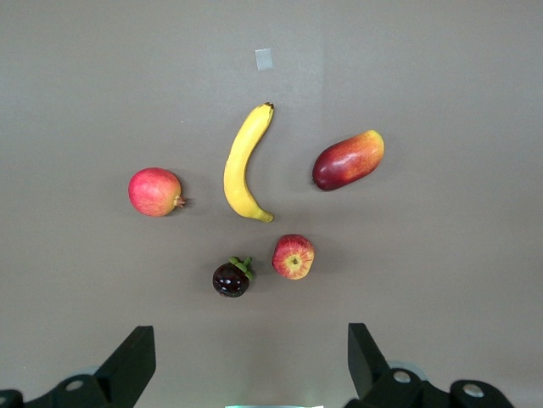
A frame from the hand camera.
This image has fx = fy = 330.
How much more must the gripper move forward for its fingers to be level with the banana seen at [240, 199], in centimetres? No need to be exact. about 36 cm
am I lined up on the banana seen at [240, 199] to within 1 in no
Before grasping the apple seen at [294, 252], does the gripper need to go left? no
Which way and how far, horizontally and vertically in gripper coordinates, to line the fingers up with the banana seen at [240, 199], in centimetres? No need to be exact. 4 cm to the left, 4 cm up
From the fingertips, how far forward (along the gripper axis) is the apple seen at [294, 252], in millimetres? about 344 mm
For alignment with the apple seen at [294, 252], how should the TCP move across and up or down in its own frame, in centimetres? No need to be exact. 4 cm to the right, 4 cm down
